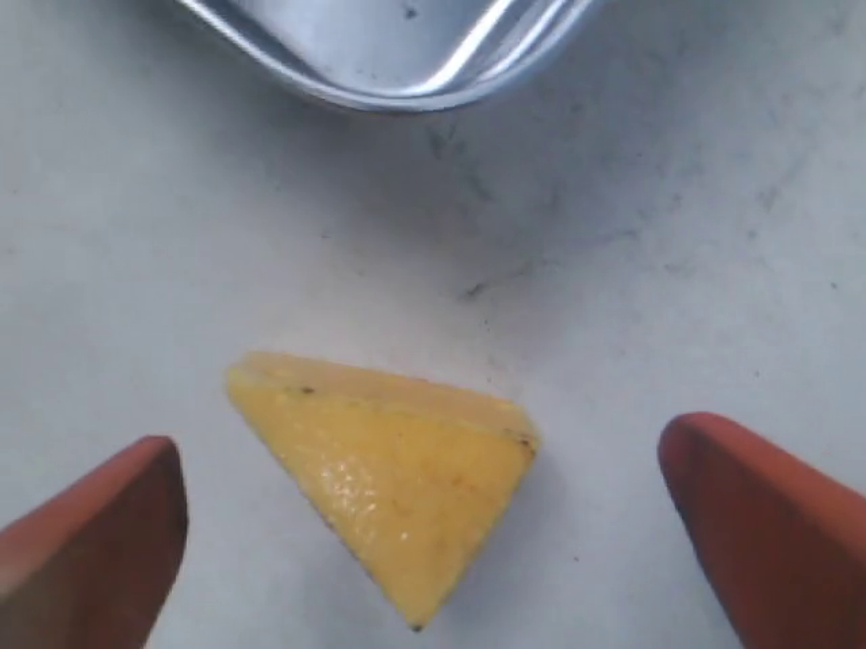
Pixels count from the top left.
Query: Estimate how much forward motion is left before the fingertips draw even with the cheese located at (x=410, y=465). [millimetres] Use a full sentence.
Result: Moving straight along its axis, the tool tip reaches the level of the cheese located at (x=410, y=465) after 9mm.
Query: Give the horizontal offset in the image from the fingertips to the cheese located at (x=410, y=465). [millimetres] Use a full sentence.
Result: The horizontal offset in the image from the tool tip to the cheese located at (x=410, y=465) is 5mm left.
